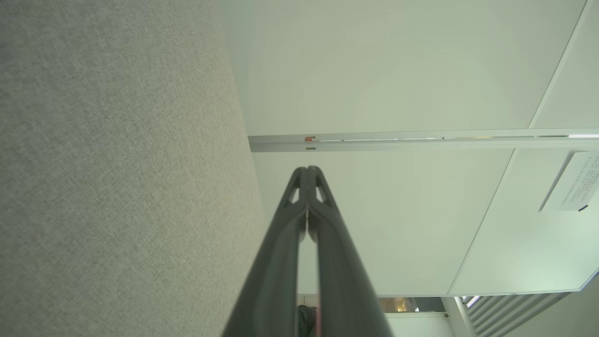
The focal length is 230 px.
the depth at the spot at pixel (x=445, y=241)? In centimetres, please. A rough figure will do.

About 99cm

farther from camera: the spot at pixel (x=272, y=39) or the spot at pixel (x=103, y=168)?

The spot at pixel (x=272, y=39)

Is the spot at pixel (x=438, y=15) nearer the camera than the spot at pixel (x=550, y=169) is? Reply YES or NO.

YES

